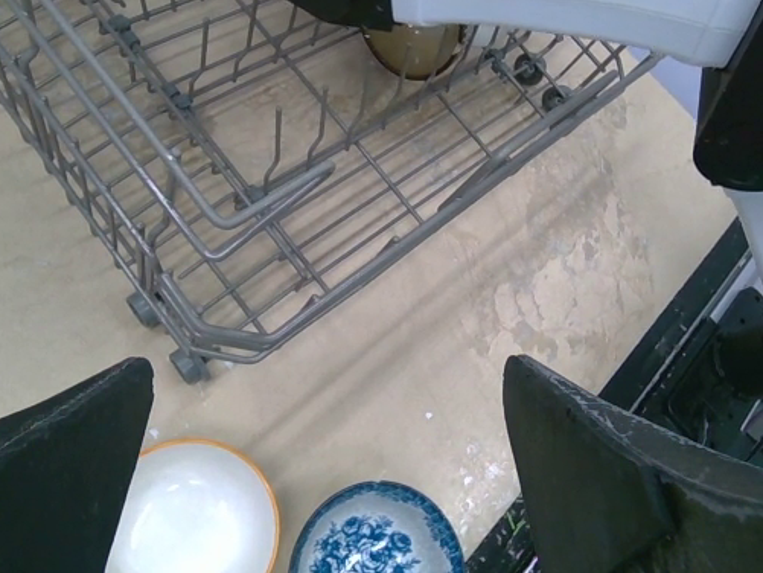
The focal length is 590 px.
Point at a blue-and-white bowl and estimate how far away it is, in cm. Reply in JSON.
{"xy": [376, 561], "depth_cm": 42.0}
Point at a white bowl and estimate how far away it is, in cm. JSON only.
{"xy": [194, 550], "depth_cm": 38.7}
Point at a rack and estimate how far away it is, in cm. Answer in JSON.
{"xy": [124, 51], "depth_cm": 48.8}
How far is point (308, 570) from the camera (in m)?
0.394
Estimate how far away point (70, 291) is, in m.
0.433
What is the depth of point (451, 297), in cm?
52.9
